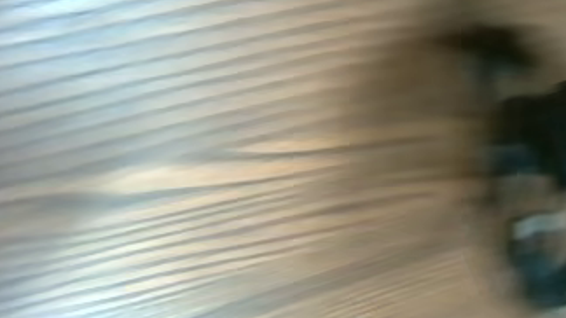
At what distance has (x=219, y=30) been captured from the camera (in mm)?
240

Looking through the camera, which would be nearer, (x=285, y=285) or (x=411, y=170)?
(x=285, y=285)

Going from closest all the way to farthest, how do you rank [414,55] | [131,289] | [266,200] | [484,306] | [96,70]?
1. [96,70]
2. [131,289]
3. [266,200]
4. [414,55]
5. [484,306]

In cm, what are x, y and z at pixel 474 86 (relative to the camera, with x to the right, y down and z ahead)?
(10.9, -4.1, 31.2)

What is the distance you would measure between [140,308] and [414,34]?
7.25 inches

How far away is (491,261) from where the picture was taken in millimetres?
350

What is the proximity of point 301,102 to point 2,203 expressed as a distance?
127mm

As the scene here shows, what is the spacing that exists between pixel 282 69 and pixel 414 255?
136 mm

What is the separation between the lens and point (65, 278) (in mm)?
233

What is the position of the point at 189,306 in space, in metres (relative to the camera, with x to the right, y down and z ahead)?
(-0.041, 0.066, 0.260)

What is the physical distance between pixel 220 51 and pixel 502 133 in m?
0.12

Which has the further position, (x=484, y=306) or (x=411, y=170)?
(x=484, y=306)

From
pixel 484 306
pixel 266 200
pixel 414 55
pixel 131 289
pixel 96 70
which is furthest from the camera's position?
pixel 484 306

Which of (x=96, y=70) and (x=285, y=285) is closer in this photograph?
(x=96, y=70)

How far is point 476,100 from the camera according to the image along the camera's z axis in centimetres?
31.5

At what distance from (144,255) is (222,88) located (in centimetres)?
7.8

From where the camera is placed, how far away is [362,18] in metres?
0.27

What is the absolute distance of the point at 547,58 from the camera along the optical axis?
1.104 feet

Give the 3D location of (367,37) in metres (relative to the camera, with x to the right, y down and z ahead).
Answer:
(0.042, -0.059, 0.274)

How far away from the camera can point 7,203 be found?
0.22m

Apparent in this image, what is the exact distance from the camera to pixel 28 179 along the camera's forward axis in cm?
22.0

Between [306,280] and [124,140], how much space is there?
114 mm

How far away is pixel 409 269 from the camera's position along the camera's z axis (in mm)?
317
